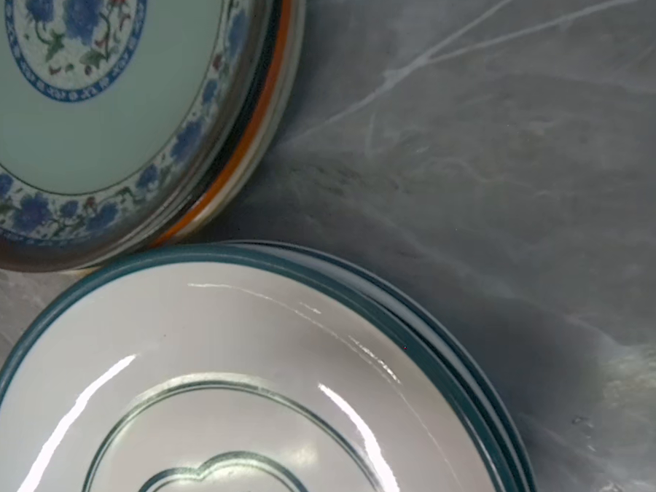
what is distance of pixel (8,407) to the camera
=> 15.7cm
Find the real distance, not the image one, between pixel (332,55) and pixel (625,352).
=> 12.4cm
Which of these two is further from the camera: pixel (625,352), pixel (282,135)?
=> Pixel (282,135)
